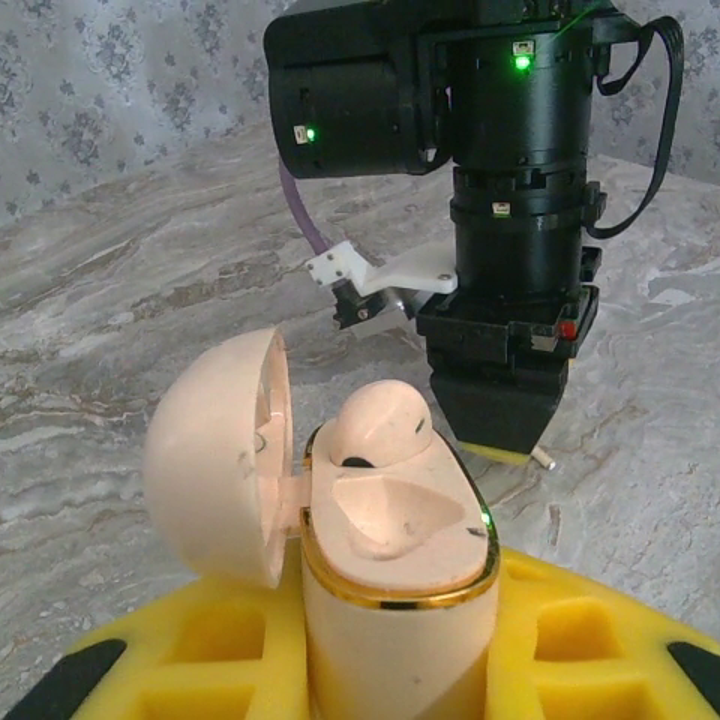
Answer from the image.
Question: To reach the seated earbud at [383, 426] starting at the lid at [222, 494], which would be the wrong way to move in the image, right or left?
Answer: left

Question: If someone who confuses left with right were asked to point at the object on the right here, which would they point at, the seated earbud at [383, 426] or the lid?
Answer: the lid

